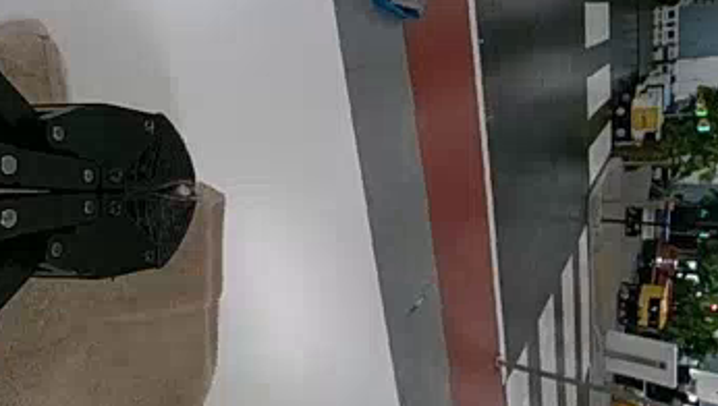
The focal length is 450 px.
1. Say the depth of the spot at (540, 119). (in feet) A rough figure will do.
14 feet
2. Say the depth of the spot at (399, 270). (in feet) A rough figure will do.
7 feet
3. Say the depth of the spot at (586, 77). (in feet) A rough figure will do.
19 feet
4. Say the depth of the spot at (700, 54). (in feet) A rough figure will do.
38 feet
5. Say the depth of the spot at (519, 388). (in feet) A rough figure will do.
13 feet
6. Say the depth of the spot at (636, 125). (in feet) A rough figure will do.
25 feet
